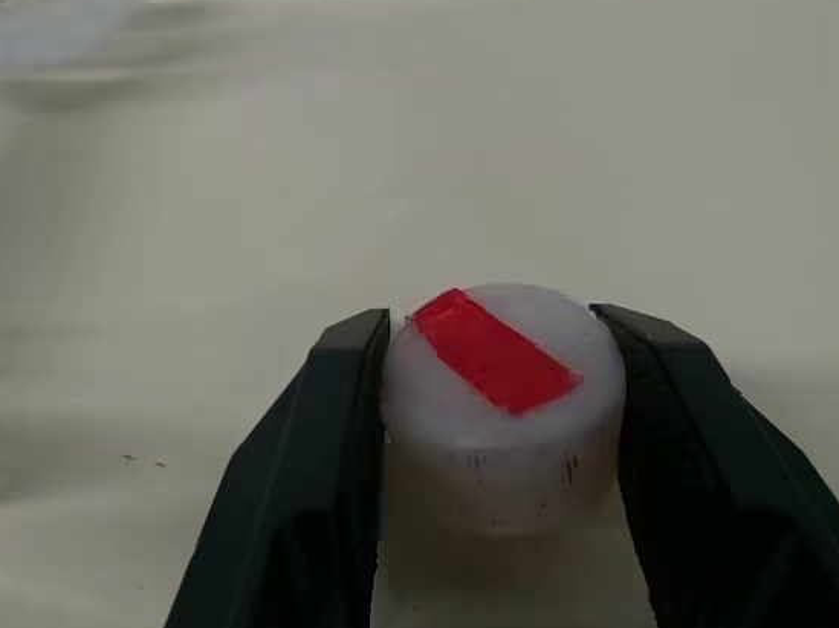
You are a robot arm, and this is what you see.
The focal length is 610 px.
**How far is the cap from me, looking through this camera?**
7.6 cm

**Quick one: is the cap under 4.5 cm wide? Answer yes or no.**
Yes

